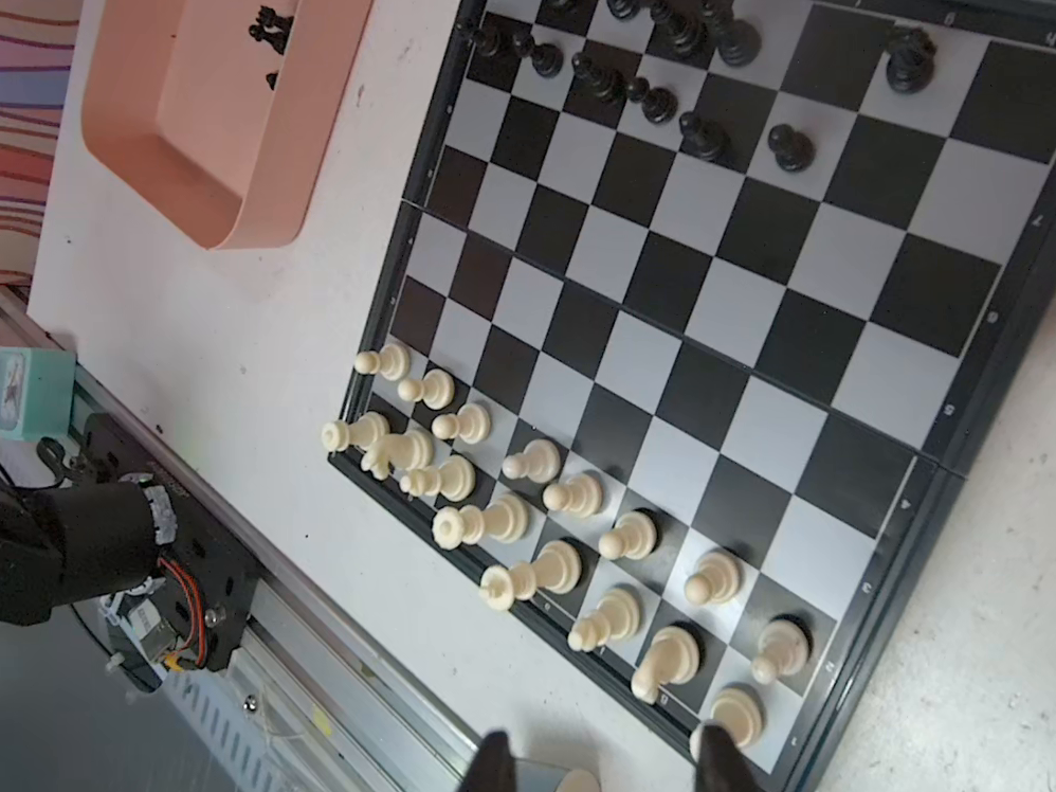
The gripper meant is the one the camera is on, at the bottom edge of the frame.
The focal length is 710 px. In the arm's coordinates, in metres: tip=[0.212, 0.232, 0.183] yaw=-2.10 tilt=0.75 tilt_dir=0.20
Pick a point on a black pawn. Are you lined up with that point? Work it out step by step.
Black pawn: at (792, 145)
Where the gripper would land, going straight down: (841, 560)
Offset right in the picture ≈ -0.009 m
Offset up in the picture ≈ 0.121 m
Picture right, in the arm's axes = (cos(yaw), sin(yaw)) = (cos(-2.10), sin(-2.10)) = (-0.505, -0.863)
Picture up, in the arm's axes = (-sin(yaw), cos(yaw)) = (0.863, -0.505)
Move = offset right * picture right + offset up * picture up = -0.009 * (-0.505, -0.863) + 0.121 * (0.863, -0.505) = (0.109, -0.053) m
New position = tip + move = (0.212, 0.232) + (0.109, -0.053) = (0.321, 0.179) m
Distance to move = sqrt(0.109^2 + (-0.053)^2) = 0.121 m
Lined up (within 0.02 m)? 0.121 >= 0.02, so no
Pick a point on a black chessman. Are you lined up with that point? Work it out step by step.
Black chessman: at (911, 49)
Where the gripper would land, going straight down: (841, 560)
Offset right in the picture ≈ 0.026 m
Offset up in the picture ≈ 0.142 m
Picture right, in the arm's axes = (cos(yaw), sin(yaw)) = (cos(-2.10), sin(-2.10)) = (-0.505, -0.863)
Picture up, in the arm's axes = (-sin(yaw), cos(yaw)) = (0.863, -0.505)
Move = offset right * picture right + offset up * picture up = 0.026 * (-0.505, -0.863) + 0.142 * (0.863, -0.505) = (0.109, -0.094) m
New position = tip + move = (0.212, 0.232) + (0.109, -0.094) = (0.321, 0.138) m
Distance to move = sqrt(0.109^2 + (-0.094)^2) = 0.144 m
Lined up (within 0.02 m)? 0.144 >= 0.02, so no
